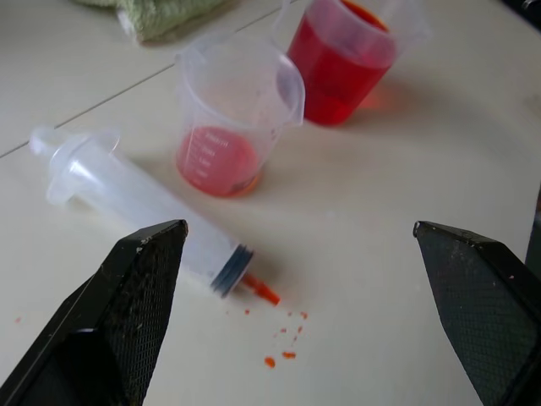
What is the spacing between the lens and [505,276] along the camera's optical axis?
0.066 metres

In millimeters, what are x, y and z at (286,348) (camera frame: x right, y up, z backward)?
(11, -91, -211)

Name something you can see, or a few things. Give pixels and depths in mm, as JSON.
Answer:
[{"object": "little red liquid", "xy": [215, 163], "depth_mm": 222}]

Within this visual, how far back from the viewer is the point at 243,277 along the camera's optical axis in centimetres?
21.9

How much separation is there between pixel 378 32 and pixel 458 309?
0.792 feet

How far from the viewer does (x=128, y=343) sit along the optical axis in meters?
0.065

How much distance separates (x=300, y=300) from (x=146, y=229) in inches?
6.33

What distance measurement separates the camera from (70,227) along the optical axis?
20.1 centimetres

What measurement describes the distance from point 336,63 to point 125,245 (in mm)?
254

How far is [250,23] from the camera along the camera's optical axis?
1.177 ft

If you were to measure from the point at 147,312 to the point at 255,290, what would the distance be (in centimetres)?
15.1

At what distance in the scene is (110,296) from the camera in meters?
0.060

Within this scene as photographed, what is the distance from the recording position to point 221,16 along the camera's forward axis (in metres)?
0.350

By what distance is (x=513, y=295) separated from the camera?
0.206ft

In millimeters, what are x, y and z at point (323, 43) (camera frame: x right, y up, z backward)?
(45, 132, -273)

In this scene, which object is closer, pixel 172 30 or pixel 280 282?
pixel 280 282
